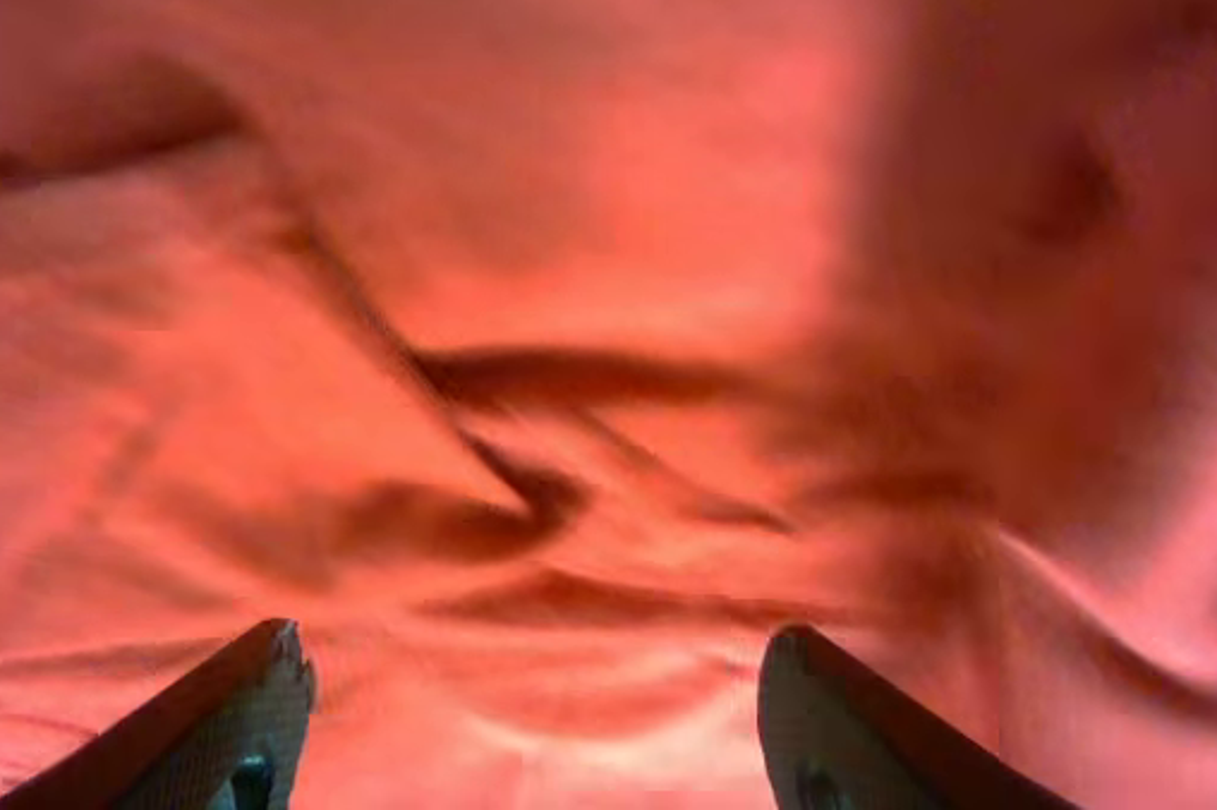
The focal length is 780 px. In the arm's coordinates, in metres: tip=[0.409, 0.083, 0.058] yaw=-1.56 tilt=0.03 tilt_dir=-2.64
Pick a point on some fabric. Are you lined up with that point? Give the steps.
Fabric: at (552, 315)
Going straight down, the gripper lands at: (529, 453)
Gap right in the image ≈ 0.004 m
Gap up in the image ≈ 0.025 m
Image right, in the arm's axes = (cos(yaw), sin(yaw)) = (cos(-1.56), sin(-1.56)) = (0.011, -1.000)
Image up, in the arm's axes = (-sin(yaw), cos(yaw)) = (1.000, 0.011)
Move = gap right × image right + gap up × image up = 0.004 × (0.011, -1.000) + 0.025 × (1.000, 0.011) = (0.025, -0.004) m
Goal = tip + move = (0.409, 0.083) + (0.025, -0.004) = (0.434, 0.079) m
Length of the move = √(0.025² + (-0.004)²) = 0.025 m
Lined up (within 0.02 m)? 0.025 ≥ 0.02, so no
